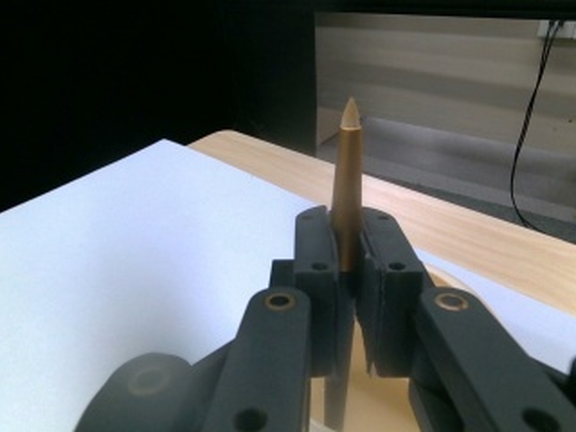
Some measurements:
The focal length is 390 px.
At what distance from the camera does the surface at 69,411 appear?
The surface at 69,411 appears at a camera distance of 24.3cm.
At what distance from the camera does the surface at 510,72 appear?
The surface at 510,72 appears at a camera distance of 116.0cm.
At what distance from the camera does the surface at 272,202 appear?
The surface at 272,202 appears at a camera distance of 39.6cm.
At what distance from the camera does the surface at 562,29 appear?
The surface at 562,29 appears at a camera distance of 101.2cm.
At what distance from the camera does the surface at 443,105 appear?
The surface at 443,105 appears at a camera distance of 136.6cm.
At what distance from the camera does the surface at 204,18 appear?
The surface at 204,18 appears at a camera distance of 128.6cm.
